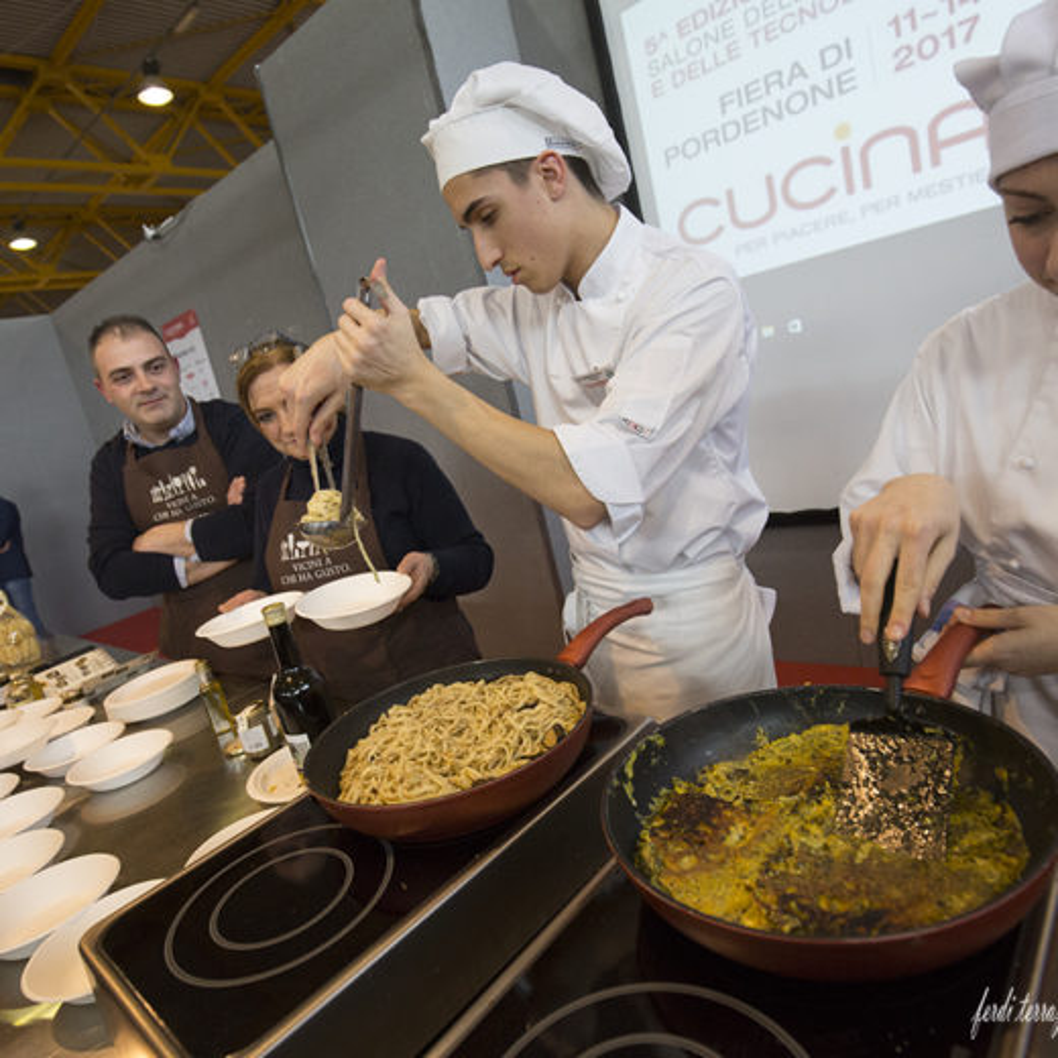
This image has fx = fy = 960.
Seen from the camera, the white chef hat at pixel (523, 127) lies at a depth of 138.6 centimetres.
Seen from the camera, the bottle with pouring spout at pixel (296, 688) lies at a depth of 134.4 centimetres.
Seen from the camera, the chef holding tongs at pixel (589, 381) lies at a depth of 155.9 centimetres.
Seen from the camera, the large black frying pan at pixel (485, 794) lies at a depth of 95.5 centimetres.
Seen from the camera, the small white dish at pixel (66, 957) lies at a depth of 108.2 centimetres.
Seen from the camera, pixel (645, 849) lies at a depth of 91.9 centimetres.
